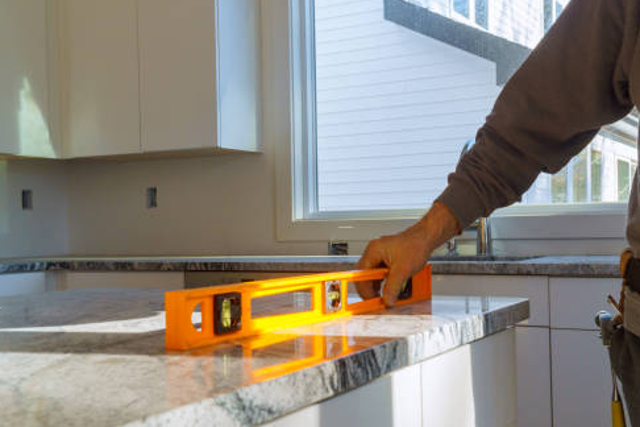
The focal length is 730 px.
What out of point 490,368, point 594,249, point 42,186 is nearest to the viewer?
point 490,368

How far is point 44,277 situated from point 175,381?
2563 mm

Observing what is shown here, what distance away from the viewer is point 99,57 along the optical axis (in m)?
3.20

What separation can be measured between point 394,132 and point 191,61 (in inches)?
34.1

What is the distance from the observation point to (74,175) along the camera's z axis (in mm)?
3730

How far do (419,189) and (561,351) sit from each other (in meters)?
1.12

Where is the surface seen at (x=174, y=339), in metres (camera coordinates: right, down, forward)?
(-0.15, 0.13, 0.73)

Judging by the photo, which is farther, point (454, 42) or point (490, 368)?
point (454, 42)

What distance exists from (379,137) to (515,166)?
188 centimetres

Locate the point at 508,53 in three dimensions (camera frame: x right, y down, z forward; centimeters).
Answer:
(73, -61, 278)

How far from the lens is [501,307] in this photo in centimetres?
103

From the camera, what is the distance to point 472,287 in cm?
215

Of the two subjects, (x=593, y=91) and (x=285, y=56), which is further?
(x=285, y=56)

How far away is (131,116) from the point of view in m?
3.11

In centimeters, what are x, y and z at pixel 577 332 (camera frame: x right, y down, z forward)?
(70, 33, 195)

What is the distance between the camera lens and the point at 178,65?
298 centimetres

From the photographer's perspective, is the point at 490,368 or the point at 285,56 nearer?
the point at 490,368

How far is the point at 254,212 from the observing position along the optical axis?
321 cm

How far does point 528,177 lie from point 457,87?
1740 mm

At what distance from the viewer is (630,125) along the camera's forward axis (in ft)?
8.68

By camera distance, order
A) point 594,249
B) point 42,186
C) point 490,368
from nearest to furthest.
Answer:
point 490,368 → point 594,249 → point 42,186

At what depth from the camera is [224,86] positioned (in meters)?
2.96

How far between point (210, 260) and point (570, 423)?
1.40 metres
